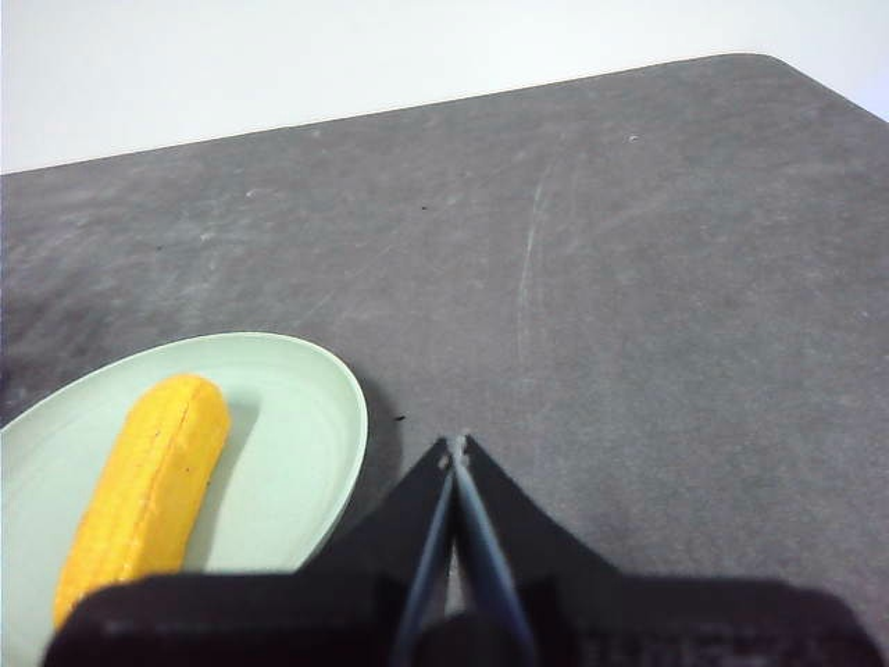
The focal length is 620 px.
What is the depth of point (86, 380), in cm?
33.9
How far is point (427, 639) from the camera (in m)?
0.08
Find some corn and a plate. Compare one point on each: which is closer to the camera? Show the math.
Corn: at (145, 487), depth: about 24.8 cm
Plate: at (300, 443), depth: about 30.3 cm
Comparison: 24.8 < 30.3
Answer: corn
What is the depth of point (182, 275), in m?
0.48
